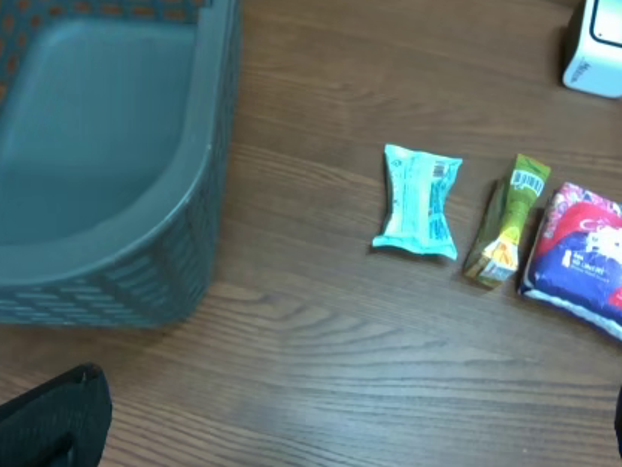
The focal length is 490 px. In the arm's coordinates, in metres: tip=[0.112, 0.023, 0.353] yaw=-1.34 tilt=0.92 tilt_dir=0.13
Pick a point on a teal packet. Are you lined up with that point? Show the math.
Teal packet: at (421, 172)
Going straight down, the gripper lands at: (296, 443)
Offset right in the image: about 0.117 m
Offset up in the image: about 0.270 m
Image right, in the arm's axes = (cos(yaw), sin(yaw)) = (cos(-1.34), sin(-1.34)) = (0.229, -0.973)
Image up, in the arm's axes = (-sin(yaw), cos(yaw)) = (0.973, 0.229)
Move = offset right * image right + offset up * image up = 0.117 * (0.229, -0.973) + 0.270 * (0.973, 0.229) = (0.290, -0.052) m
Goal = tip + move = (0.112, 0.023) + (0.290, -0.052) = (0.402, -0.029) m
Distance to move = sqrt(0.290^2 + (-0.052)^2) = 0.295 m
Lined up (within 0.02 m)? 0.295 >= 0.02, so no
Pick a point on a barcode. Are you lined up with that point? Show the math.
Barcode: at (524, 179)
Going straight down, the gripper lands at: (296, 443)
Offset right in the image: about 0.213 m
Offset up in the image: about 0.247 m
Image right, in the arm's axes = (cos(yaw), sin(yaw)) = (cos(-1.34), sin(-1.34)) = (0.229, -0.973)
Image up, in the arm's axes = (-sin(yaw), cos(yaw)) = (0.973, 0.229)
Move = offset right * image right + offset up * image up = 0.213 * (0.229, -0.973) + 0.247 * (0.973, 0.229) = (0.289, -0.151) m
Goal = tip + move = (0.112, 0.023) + (0.289, -0.151) = (0.401, -0.128) m
Distance to move = sqrt(0.289^2 + (-0.151)^2) = 0.326 m
Lined up (within 0.02 m)? 0.326 >= 0.02, so no
